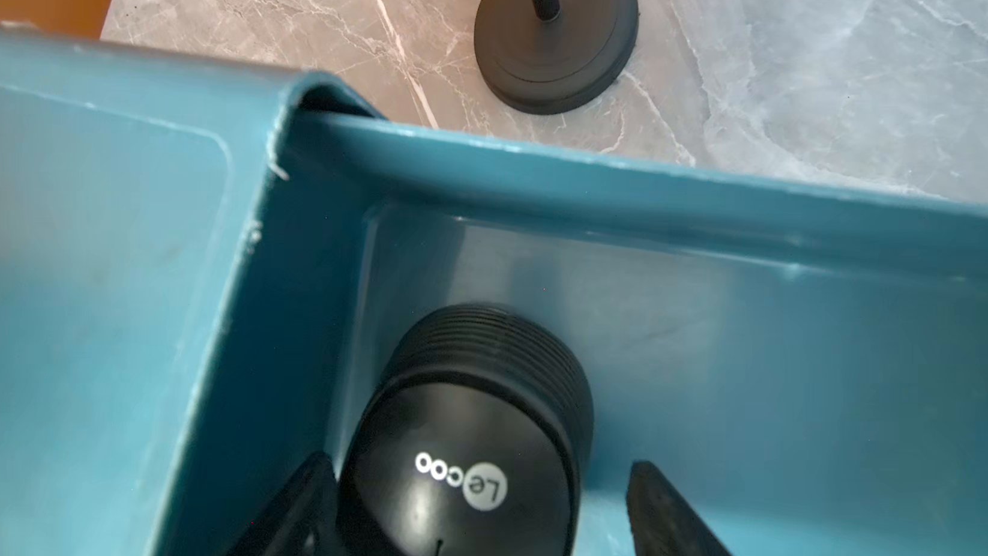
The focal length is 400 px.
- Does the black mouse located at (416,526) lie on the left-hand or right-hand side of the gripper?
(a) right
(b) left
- (b)
